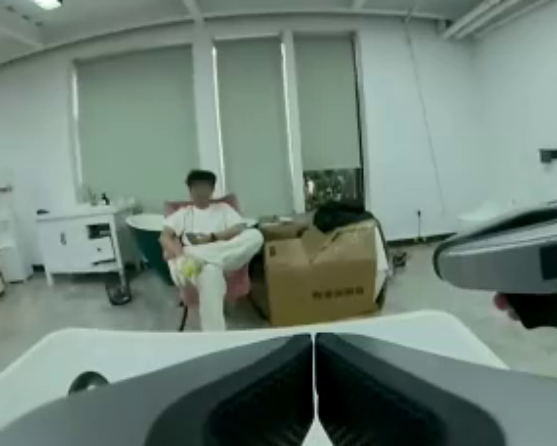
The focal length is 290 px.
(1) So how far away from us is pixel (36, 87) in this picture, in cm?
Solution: That's 281.1 cm.
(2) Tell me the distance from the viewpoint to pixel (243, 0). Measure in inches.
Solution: Somewhere near 100.2 in.
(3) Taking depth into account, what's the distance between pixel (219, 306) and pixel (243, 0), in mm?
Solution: Straight line: 2882 mm.
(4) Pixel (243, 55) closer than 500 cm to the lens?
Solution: yes
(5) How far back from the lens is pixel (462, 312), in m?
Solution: That's 1.855 m.
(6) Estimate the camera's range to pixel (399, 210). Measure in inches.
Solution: Around 128.5 in.
